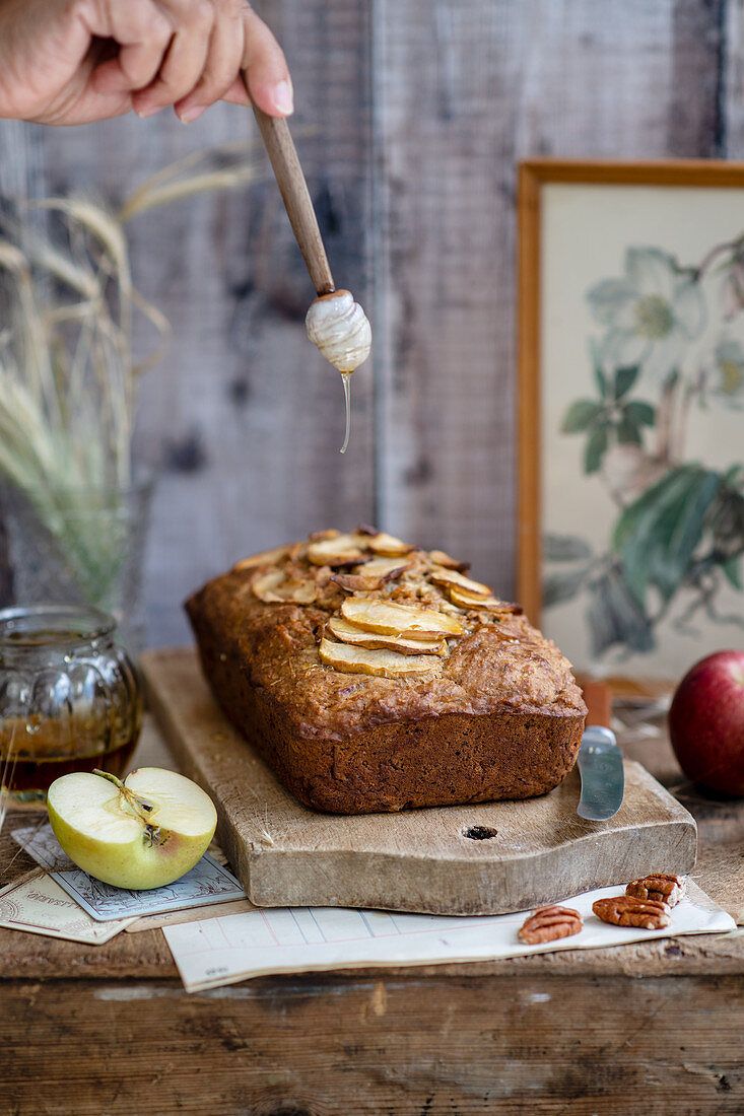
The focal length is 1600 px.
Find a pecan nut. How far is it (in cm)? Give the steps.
Position in the image: (632, 912)
Endpoints: (592, 906), (668, 916)
Span in the image = √((668 − 592)² + (916 − 906)²) = 77 px
True span ≈ 3.1 cm
Distance = focal length × true span / span in the image = 1600 × 3.1 / 77 = 64.4 cm
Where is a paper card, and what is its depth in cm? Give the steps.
Position in the image: (391, 939)
Endpoints: (173, 953), (731, 917)
Span in the image = √((731 − 173)² + (953 − 917)²) = 559 px
True span ≈ 22.5 cm
Distance = focal length × true span / span in the image = 1600 × 22.5 / 559 = 64.4 cm
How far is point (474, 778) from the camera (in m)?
0.707
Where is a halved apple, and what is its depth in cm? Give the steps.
Position in the image: (132, 824)
Endpoints: (49, 815), (212, 835)
Span in the image = √((212 − 49)² + (835 − 815)²) = 164 px
True span ≈ 6.9 cm
Distance = focal length × true span / span in the image = 1600 × 6.9 / 164 = 67.3 cm
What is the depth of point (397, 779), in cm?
69.8
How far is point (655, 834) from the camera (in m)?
0.689
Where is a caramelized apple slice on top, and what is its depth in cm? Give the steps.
Position in the image: (376, 660)
Endpoints: (320, 654), (441, 669)
Span in the image = √((441 − 320)² + (669 − 654)²) = 122 px
True span ≈ 5.4 cm
Distance = focal length × true span / span in the image = 1600 × 5.4 / 122 = 70.8 cm
